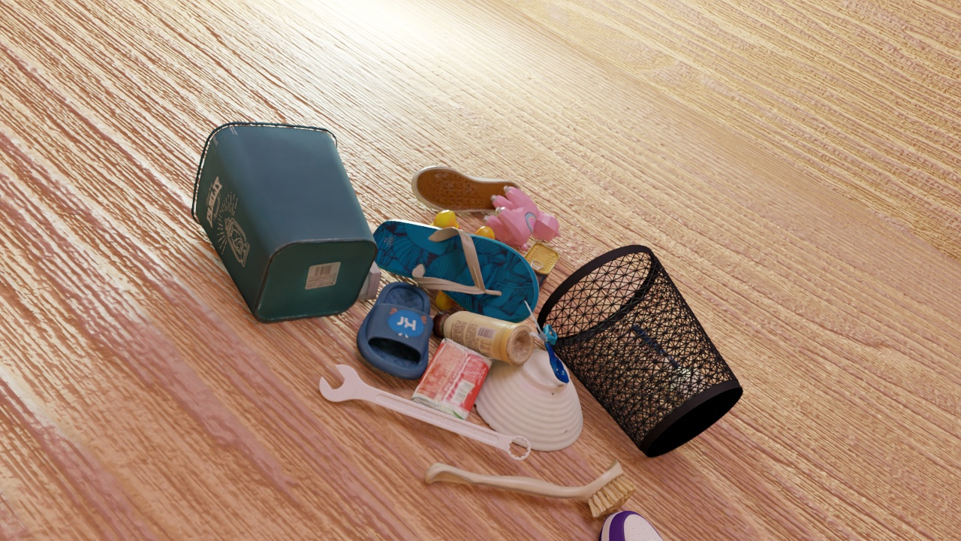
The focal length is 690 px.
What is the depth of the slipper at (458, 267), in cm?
103.1
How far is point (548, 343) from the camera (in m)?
0.938
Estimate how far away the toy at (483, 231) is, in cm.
109.3
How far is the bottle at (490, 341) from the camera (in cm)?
97.1
